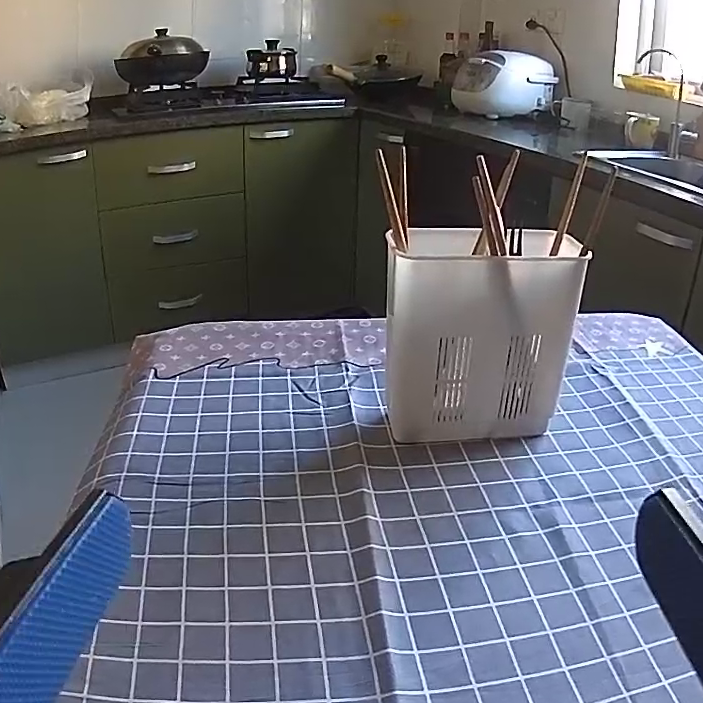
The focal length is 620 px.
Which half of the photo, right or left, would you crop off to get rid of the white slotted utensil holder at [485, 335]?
right
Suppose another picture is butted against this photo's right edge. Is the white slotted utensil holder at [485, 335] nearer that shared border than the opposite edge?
yes
